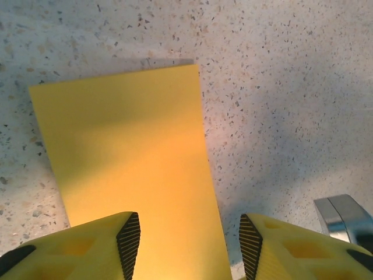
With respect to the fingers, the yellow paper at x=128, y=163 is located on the left.
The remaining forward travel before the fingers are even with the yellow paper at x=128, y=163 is 1.8 in.
